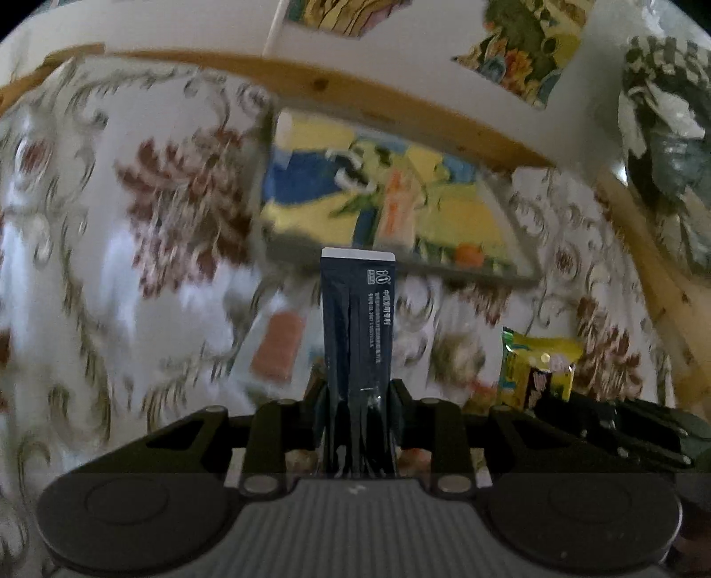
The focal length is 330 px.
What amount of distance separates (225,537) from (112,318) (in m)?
0.228

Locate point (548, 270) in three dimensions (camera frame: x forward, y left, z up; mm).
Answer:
(435, -285, 57)

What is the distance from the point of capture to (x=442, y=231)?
15.76 inches

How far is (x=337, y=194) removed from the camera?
35.8cm

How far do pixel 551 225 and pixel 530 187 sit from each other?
8.0 centimetres

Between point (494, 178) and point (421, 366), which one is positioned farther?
point (494, 178)

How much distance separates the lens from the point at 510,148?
52.4cm

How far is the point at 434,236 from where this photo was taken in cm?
38.8

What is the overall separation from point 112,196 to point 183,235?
0.261 ft

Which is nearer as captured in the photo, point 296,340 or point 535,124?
point 296,340

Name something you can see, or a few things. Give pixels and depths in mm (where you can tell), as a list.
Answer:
- pinkish-orange wrapped snack (278,349): 272 mm
- floral tablecloth (133,222): 222 mm
- grey-rimmed tray (444,266): 325 mm
- dark navy snack packet (357,320)

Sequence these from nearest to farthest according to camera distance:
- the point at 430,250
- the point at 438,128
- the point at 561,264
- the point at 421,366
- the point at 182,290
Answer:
the point at 182,290
the point at 421,366
the point at 430,250
the point at 561,264
the point at 438,128

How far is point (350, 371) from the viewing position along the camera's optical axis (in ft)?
0.486

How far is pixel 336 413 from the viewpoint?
0.140m

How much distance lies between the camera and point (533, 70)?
457 millimetres

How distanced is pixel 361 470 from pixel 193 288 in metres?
0.220

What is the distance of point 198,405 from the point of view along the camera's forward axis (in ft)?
0.745

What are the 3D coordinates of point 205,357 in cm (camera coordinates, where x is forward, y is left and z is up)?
(24.5, 12.5, -4.0)
